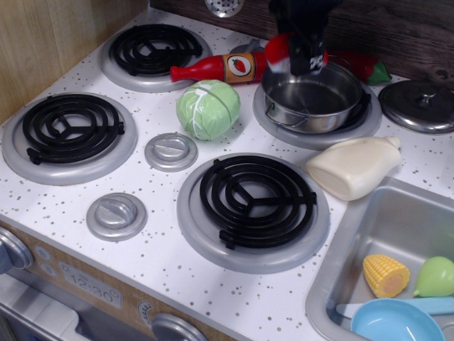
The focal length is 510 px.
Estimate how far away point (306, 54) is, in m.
0.440
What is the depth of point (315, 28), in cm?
43.0
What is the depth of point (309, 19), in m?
0.436
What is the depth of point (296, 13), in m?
0.429
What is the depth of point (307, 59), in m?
0.436
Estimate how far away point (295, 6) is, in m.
0.422
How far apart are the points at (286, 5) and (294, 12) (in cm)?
0.9
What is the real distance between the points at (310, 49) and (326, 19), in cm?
3.7
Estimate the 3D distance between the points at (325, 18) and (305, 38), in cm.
2.8
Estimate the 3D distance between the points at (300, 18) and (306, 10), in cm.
0.8
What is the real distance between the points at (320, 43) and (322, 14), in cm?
3.2
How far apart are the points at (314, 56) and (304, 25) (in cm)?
3.0
